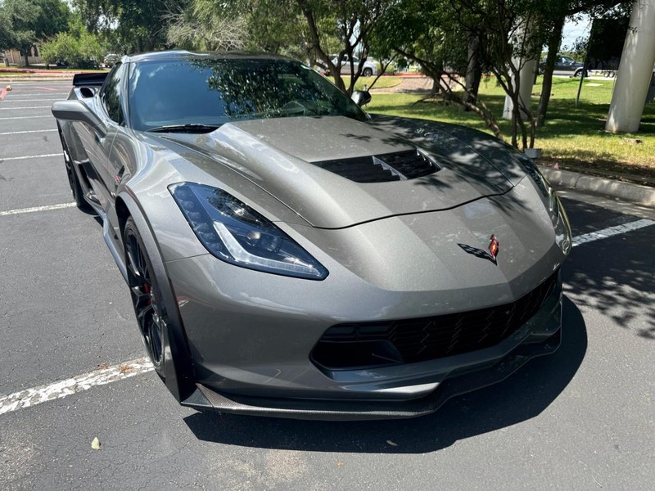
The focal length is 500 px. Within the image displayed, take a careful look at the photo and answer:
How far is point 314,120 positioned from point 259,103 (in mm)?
433

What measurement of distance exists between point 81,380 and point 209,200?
1165 millimetres

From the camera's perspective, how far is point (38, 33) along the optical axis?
56.5m

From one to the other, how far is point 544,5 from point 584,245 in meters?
2.69

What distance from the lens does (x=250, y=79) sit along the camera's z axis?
3504mm

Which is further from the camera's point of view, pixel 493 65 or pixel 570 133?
pixel 570 133

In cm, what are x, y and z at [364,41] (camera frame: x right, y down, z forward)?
(62, -342, 834)

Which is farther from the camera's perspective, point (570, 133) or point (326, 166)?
point (570, 133)

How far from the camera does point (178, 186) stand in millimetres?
2170

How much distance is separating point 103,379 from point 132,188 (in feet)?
3.12

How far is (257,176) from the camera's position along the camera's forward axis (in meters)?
2.38

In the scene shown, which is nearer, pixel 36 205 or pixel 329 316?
pixel 329 316

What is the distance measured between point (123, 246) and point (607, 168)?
21.1ft

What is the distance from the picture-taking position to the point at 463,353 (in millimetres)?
1993

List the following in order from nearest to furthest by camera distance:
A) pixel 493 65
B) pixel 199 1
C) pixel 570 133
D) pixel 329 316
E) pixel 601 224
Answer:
pixel 329 316
pixel 601 224
pixel 493 65
pixel 570 133
pixel 199 1

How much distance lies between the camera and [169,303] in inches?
75.9

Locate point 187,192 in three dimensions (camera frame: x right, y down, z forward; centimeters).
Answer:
(-59, -22, 212)

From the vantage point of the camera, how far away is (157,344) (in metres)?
2.30

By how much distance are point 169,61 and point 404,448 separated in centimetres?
294

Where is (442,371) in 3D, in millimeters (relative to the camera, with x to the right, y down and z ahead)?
(438, 481, 1896)

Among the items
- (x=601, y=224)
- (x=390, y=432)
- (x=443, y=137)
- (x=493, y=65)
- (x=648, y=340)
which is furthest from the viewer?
(x=493, y=65)

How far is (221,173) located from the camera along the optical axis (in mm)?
2285

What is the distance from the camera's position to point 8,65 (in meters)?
50.0
